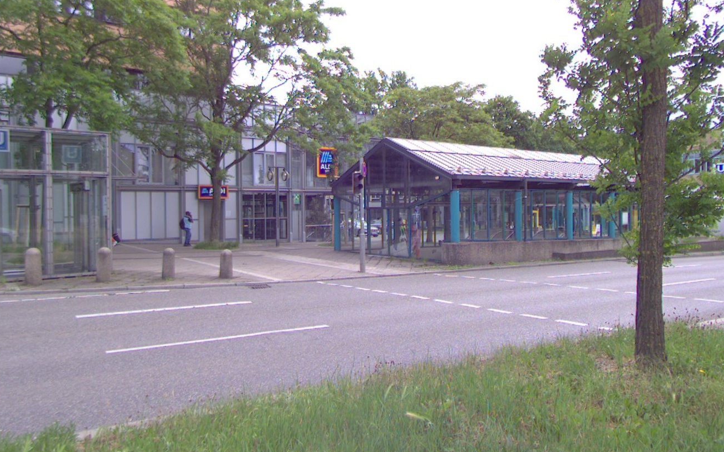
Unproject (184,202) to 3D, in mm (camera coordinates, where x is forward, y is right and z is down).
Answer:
(29402, -9649, -1251)

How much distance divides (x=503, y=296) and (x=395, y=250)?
36.5 feet

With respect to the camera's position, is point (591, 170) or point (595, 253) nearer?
point (591, 170)

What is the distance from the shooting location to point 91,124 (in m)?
15.4

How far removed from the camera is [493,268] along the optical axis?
17028mm

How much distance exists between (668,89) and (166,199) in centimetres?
2745

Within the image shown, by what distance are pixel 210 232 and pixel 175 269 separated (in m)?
11.4

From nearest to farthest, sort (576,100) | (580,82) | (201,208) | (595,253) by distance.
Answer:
(580,82), (576,100), (595,253), (201,208)

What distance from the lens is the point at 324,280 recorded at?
13357 mm

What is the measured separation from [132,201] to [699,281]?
974 inches

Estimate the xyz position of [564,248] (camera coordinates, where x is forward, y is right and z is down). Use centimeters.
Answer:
(2177, 799, 87)

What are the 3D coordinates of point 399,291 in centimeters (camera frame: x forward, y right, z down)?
(1116, 76, 127)

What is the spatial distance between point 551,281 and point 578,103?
802 cm

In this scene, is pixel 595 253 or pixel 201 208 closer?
pixel 595 253

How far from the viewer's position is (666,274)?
14679mm

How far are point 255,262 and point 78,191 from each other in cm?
553

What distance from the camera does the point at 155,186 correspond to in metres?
28.4

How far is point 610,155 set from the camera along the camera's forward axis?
500 centimetres

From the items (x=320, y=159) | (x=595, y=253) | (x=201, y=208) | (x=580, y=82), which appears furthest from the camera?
(x=320, y=159)

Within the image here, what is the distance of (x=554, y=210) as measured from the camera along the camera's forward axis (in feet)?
74.7

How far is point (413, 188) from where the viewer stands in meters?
24.2

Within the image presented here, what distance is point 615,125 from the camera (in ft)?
15.0
